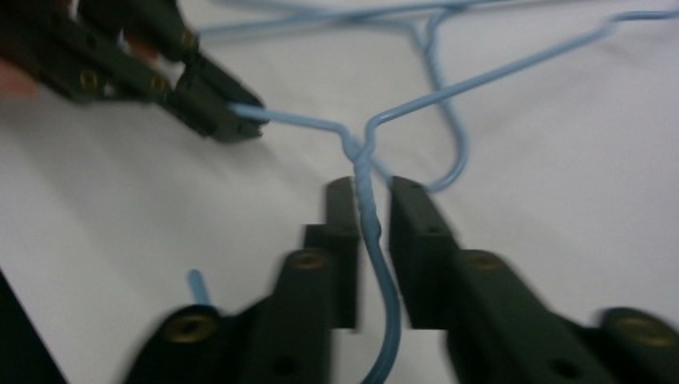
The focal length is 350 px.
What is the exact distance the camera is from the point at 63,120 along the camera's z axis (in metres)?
0.208

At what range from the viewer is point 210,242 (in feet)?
0.598

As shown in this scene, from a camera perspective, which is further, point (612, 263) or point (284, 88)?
point (284, 88)

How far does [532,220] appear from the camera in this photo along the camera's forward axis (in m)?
0.172

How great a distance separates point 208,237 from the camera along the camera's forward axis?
0.601ft

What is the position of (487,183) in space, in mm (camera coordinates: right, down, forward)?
(76, -4, 178)

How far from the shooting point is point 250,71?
0.208m

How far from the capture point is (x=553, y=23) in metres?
0.199

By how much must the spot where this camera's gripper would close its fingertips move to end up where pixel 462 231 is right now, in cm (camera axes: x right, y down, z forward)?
(5.2, 1.3, 6.1)

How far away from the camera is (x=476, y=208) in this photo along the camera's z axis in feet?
0.576

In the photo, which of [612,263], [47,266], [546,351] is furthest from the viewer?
[47,266]

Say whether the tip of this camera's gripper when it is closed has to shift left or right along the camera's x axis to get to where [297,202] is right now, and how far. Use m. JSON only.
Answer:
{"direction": "left", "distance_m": 0.031}

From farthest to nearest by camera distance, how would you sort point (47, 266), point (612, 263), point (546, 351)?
1. point (47, 266)
2. point (612, 263)
3. point (546, 351)

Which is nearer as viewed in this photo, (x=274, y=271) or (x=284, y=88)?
(x=274, y=271)

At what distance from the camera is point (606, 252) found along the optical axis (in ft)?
0.541

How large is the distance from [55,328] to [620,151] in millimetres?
304

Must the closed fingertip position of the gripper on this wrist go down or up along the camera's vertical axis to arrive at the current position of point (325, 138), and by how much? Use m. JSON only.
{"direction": "up", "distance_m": 0.036}

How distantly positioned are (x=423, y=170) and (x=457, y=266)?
0.390ft

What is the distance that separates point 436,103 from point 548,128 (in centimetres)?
6.0

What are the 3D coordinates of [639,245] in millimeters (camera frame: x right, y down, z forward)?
(143, 26, 164)

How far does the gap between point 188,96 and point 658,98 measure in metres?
0.235

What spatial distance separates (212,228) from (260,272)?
0.118 ft

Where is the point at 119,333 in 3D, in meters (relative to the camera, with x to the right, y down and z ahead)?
(-0.110, 0.072, 0.174)

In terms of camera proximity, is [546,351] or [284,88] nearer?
[546,351]

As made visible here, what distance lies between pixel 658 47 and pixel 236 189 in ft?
0.800

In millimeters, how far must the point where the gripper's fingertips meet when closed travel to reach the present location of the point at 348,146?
83

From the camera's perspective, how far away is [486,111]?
18.9 cm
